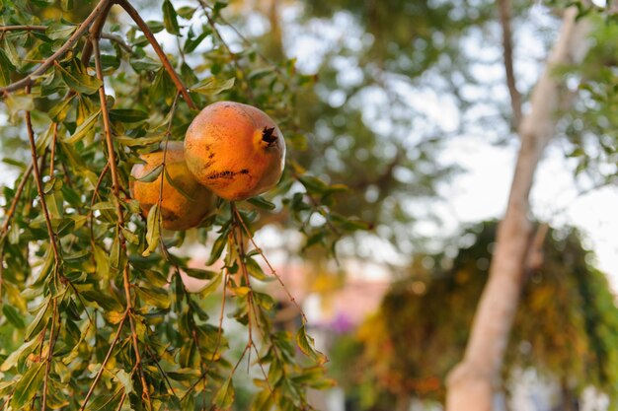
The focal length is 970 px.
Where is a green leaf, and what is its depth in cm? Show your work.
Location: (152, 230)
Endpoints: (149, 254), (155, 204)
Apparent size = √((155 − 149)² + (254 − 204)²) = 50 px
Physical size ≈ 3.9 cm
Depth = focal length × physical size / apparent size = 970 × 3.9 / 50 = 75.7 cm
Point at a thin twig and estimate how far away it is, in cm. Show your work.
Location: (118, 211)
Endpoints: (95, 42), (151, 409)
Apparent size = √((151 − 95)² + (409 − 42)²) = 371 px
Physical size ≈ 28.6 cm
Depth = focal length × physical size / apparent size = 970 × 28.6 / 371 = 74.8 cm
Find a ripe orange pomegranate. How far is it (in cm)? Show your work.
Location: (235, 150)
Endpoints: (192, 122), (278, 178)
Apparent size = √((278 − 192)² + (178 − 122)²) = 103 px
Physical size ≈ 8.2 cm
Depth = focal length × physical size / apparent size = 970 × 8.2 / 103 = 77.2 cm
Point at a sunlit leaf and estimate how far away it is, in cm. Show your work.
Location: (28, 385)
Endpoints: (13, 408), (43, 363)
Apparent size = √((43 − 13)² + (408 − 363)²) = 54 px
Physical size ≈ 4.2 cm
Depth = focal length × physical size / apparent size = 970 × 4.2 / 54 = 75.4 cm
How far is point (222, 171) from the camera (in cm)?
76.7
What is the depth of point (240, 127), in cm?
77.0
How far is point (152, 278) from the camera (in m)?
0.830
